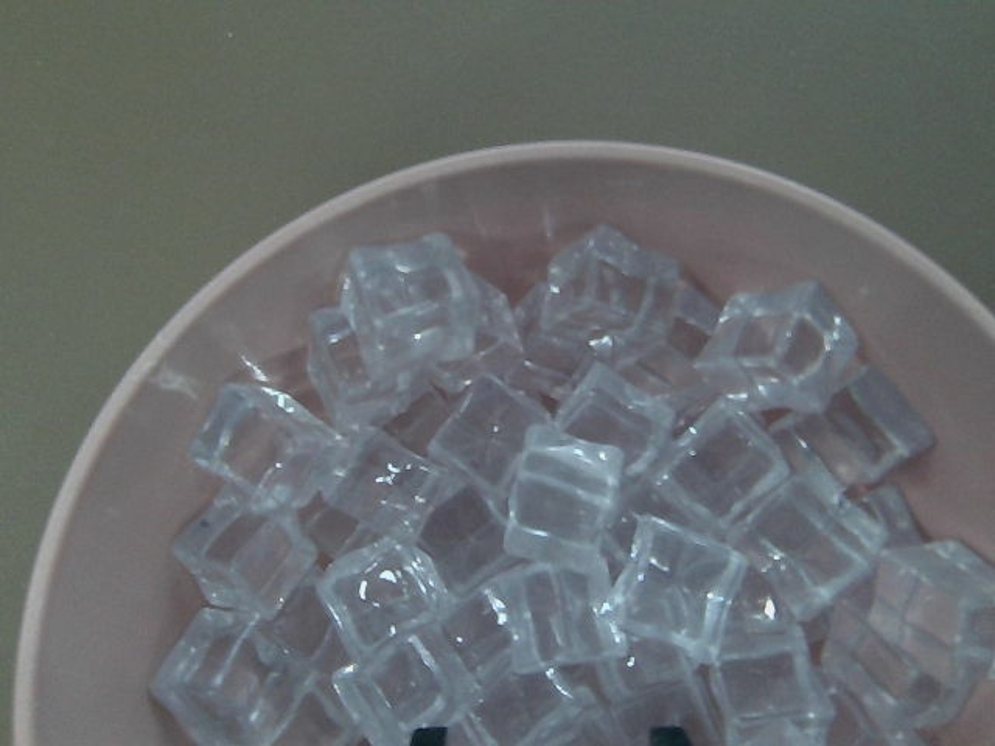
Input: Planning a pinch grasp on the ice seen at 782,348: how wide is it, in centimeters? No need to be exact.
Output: roughly 3 centimeters
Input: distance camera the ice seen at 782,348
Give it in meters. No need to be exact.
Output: 0.16 meters.
